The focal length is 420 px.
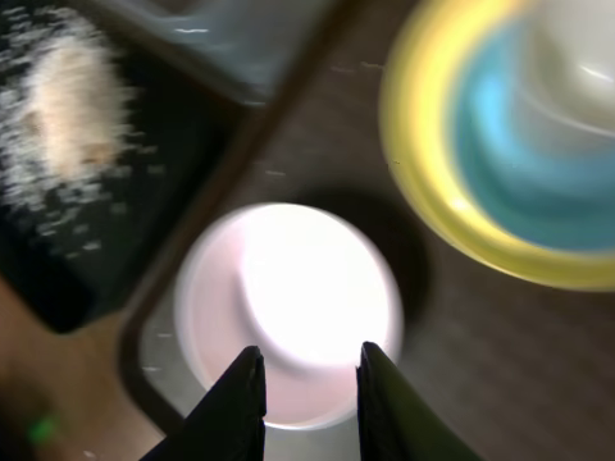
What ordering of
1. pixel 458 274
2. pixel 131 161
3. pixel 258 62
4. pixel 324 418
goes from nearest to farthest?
pixel 324 418
pixel 458 274
pixel 258 62
pixel 131 161

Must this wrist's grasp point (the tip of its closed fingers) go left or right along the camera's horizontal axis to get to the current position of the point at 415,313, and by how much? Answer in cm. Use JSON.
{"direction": "right", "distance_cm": 6.6}

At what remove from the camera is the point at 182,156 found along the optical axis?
0.293 meters

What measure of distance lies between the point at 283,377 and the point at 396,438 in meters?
0.209

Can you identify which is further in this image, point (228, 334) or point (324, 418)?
point (228, 334)

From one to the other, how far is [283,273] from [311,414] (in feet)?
0.282

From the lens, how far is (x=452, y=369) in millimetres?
242

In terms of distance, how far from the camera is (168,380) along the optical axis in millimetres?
292

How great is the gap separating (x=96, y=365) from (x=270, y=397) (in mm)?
155

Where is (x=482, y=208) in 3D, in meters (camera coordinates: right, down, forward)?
(0.098, -0.013, 0.234)

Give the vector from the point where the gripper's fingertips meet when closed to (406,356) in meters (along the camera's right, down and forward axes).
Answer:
(0.061, 0.041, 0.154)

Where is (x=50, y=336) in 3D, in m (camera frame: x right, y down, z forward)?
(-0.203, 0.084, 0.325)

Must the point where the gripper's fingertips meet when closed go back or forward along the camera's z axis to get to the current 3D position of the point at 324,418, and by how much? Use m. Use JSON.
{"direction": "forward", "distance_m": 0.122}

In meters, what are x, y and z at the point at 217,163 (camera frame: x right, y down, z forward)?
(-0.059, -0.044, 0.271)

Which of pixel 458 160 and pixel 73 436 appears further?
pixel 73 436

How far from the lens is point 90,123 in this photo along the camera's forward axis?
1.018 feet

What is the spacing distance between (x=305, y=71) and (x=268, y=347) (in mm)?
180

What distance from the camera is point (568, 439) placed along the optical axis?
0.225m

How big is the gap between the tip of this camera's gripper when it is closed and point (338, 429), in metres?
0.188

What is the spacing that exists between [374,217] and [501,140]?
8.3 cm

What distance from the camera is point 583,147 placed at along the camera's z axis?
0.740 feet

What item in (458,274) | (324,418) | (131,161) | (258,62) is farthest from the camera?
(131,161)

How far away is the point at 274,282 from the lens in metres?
0.270

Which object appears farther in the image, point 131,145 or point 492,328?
point 131,145

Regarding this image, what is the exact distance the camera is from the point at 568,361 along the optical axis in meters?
0.226

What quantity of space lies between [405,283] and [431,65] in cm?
12.6

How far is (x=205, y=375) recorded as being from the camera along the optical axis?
0.236 m
